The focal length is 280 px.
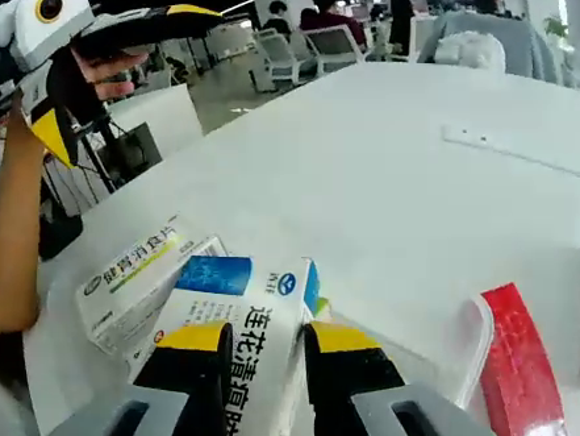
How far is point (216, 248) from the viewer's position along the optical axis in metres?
0.18

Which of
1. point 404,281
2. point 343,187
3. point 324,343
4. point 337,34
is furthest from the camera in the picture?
point 337,34

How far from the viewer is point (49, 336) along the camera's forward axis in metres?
0.20

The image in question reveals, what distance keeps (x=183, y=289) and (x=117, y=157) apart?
0.78 meters

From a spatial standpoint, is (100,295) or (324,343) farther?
(100,295)

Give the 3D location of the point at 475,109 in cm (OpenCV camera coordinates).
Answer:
(35.4, -19.2, 41.1)

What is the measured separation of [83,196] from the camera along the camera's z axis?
4.158 feet

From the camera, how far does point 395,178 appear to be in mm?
301

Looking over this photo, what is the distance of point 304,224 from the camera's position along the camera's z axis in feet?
0.90

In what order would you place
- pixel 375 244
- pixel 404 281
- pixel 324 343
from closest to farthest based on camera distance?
pixel 324 343 < pixel 404 281 < pixel 375 244

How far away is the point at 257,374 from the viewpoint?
10.6 cm

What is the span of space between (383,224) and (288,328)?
0.16m

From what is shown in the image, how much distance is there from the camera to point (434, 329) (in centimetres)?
16.0

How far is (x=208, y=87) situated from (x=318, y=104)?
4699mm

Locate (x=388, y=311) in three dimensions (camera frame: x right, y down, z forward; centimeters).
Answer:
(7.0, 6.6, 18.1)

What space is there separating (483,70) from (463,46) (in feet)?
0.65

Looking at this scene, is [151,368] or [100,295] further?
[100,295]

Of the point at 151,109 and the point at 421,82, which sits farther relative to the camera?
the point at 151,109

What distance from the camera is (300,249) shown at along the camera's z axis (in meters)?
0.25

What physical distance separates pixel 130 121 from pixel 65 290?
1675mm

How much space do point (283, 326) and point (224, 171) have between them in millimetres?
319

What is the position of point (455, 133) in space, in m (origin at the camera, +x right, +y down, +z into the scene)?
(0.252, -0.120, 0.353)

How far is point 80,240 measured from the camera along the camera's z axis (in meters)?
0.34
